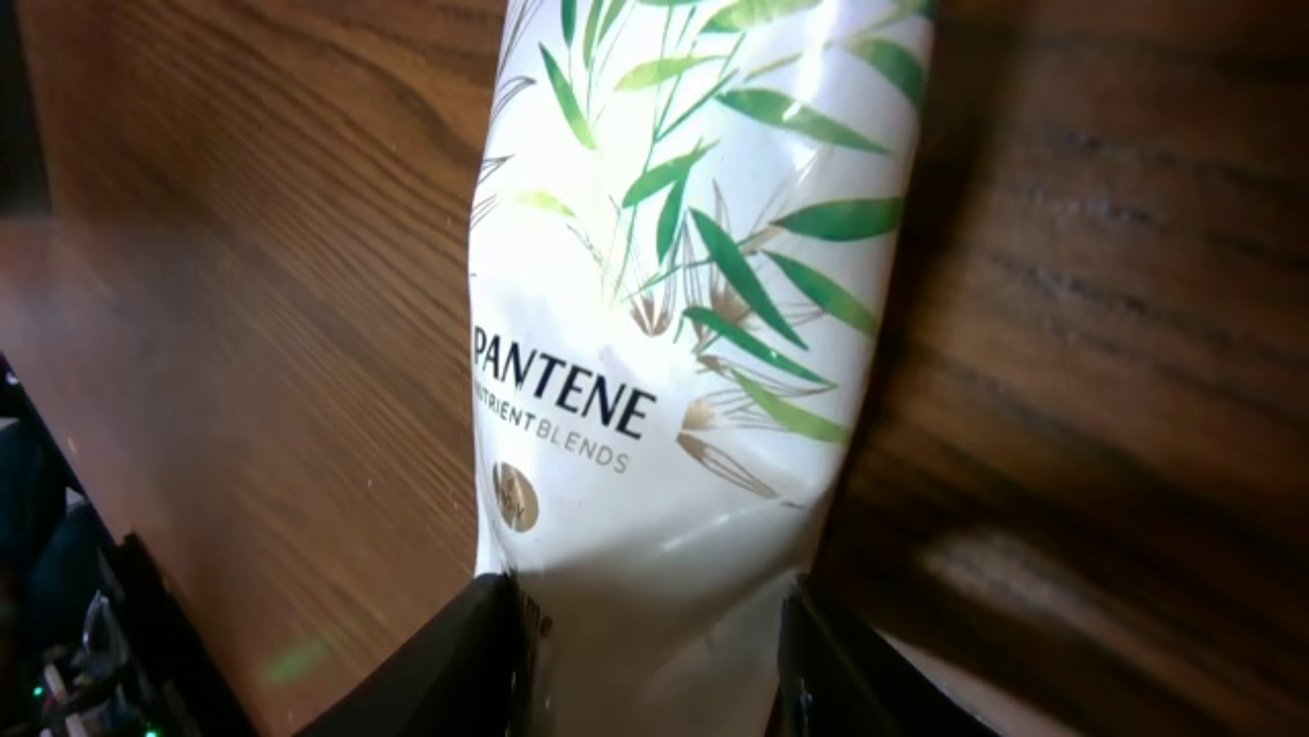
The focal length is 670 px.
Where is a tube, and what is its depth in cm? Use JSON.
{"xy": [692, 177], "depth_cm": 7.1}
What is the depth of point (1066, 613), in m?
0.080
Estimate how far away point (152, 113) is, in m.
0.229
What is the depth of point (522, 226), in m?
0.082
